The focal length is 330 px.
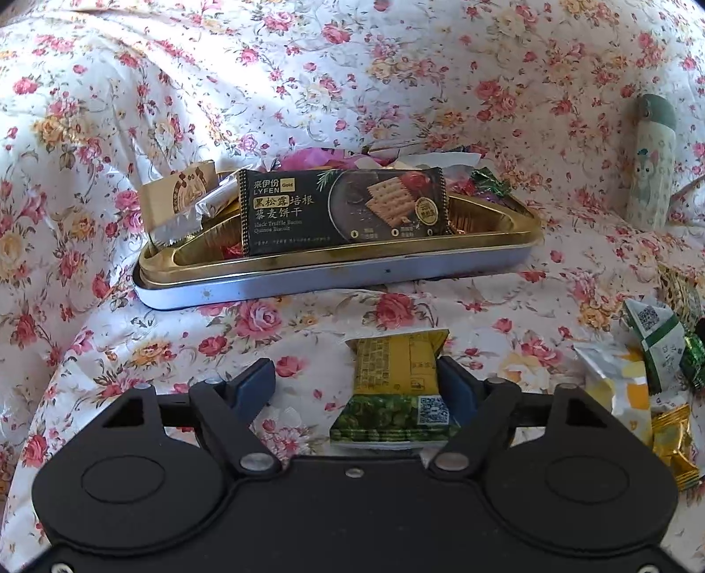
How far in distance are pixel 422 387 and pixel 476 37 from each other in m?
0.313

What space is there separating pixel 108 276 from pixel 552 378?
0.350 metres

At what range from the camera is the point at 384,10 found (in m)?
0.218

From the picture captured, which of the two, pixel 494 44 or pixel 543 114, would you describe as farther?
pixel 543 114

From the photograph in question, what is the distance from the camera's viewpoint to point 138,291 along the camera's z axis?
0.183m

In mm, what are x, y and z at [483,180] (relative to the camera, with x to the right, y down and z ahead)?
(109, -88, 250)

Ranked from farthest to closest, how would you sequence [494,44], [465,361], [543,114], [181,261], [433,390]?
[543,114] > [494,44] > [181,261] > [465,361] > [433,390]

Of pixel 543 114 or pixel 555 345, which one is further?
pixel 543 114

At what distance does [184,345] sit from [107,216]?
0.560 ft

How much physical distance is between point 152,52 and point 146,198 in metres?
0.186

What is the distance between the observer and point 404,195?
19.8 cm

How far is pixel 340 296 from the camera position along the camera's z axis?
19.2 centimetres

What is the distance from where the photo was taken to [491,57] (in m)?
0.252

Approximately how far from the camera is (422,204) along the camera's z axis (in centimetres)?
20.1

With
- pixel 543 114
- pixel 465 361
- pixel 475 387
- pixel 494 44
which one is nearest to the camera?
pixel 475 387

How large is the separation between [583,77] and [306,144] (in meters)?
0.339

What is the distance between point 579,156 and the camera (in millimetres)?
336

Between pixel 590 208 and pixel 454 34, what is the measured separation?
27.7 cm

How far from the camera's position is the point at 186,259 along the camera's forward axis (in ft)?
0.629

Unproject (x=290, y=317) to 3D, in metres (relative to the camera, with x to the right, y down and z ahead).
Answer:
(-0.035, 0.018, 0.186)

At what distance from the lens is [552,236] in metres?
0.255

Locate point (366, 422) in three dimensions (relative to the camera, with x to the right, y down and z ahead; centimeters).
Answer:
(0.5, 5.4, 12.3)

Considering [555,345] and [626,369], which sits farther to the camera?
[555,345]
